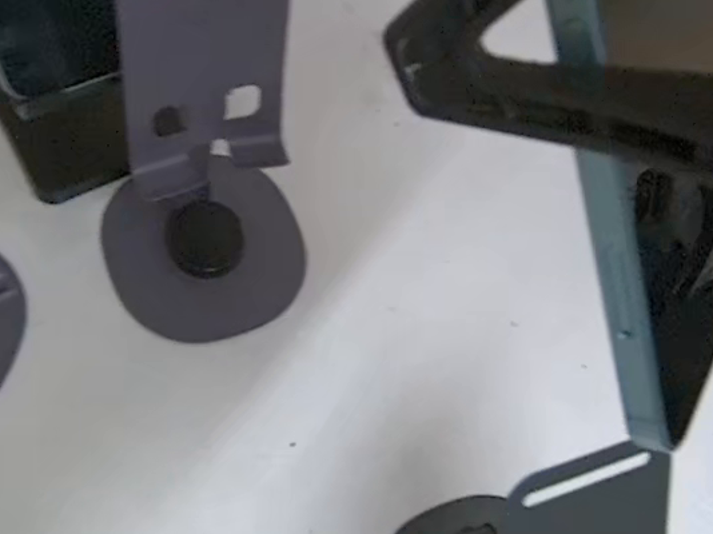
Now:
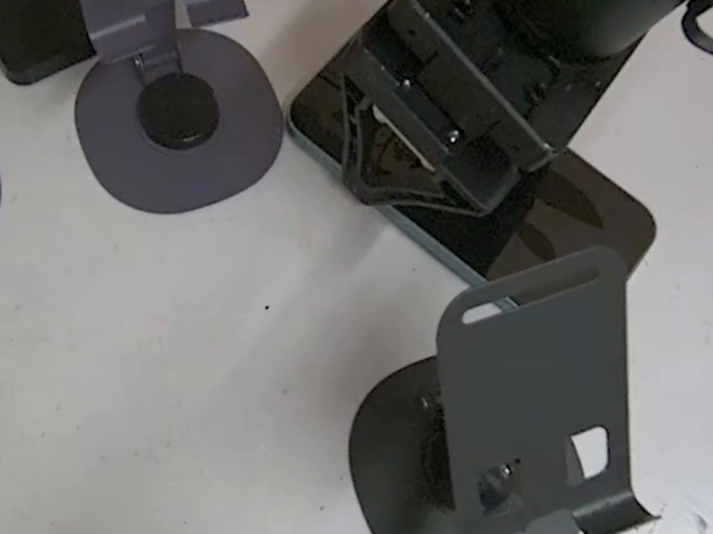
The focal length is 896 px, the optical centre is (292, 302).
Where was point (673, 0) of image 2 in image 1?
moved
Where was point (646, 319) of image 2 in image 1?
hidden
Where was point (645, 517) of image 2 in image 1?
out of view
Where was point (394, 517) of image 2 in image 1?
out of view
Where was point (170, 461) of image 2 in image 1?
out of view
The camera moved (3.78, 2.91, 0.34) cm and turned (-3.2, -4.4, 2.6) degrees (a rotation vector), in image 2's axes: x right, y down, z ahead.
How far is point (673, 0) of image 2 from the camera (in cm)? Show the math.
In image 1: it moved, so can't triangulate
Depth by eye ≈ 24.2 cm
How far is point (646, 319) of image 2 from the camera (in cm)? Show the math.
In image 1: hidden, so can't triangulate
Depth by eye ≈ 34.7 cm
